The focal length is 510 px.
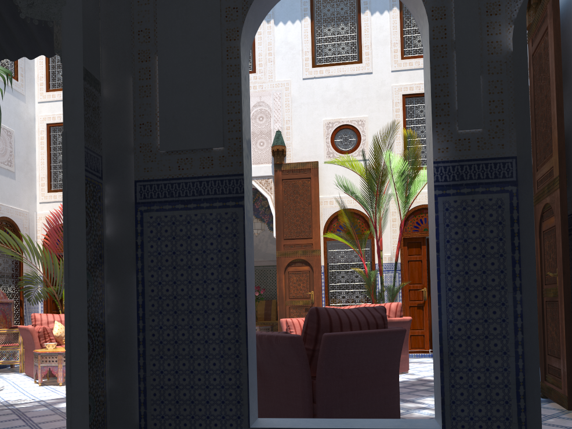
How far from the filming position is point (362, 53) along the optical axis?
6.91 meters

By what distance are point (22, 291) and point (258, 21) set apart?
5960 mm

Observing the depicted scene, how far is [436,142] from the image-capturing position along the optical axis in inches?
75.4

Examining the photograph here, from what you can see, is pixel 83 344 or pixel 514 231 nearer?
pixel 83 344

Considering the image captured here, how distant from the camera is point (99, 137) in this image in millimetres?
2077

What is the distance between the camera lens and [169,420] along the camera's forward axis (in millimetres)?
1863

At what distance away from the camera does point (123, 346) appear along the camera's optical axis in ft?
6.40

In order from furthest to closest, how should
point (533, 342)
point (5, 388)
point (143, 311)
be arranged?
point (5, 388), point (143, 311), point (533, 342)

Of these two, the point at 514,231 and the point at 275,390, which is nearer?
the point at 514,231

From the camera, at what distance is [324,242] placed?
6554 millimetres

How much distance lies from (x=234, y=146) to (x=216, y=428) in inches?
42.5

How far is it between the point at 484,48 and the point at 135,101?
1328mm

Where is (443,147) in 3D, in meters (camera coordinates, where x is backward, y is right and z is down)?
(-1.91, 0.57, -0.24)

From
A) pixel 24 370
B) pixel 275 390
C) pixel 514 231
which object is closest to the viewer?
pixel 514 231

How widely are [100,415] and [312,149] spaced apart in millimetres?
5289

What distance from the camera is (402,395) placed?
11.8 ft

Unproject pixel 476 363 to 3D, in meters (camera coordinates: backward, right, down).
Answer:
(-1.76, 0.68, 0.53)

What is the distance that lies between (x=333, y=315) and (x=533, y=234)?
44.2 inches

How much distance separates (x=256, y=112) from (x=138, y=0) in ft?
15.8

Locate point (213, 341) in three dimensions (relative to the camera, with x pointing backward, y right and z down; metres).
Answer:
(-1.89, -0.28, 0.48)

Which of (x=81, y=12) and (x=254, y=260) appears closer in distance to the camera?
(x=81, y=12)

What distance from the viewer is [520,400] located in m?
1.71

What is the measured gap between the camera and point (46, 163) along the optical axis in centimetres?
726
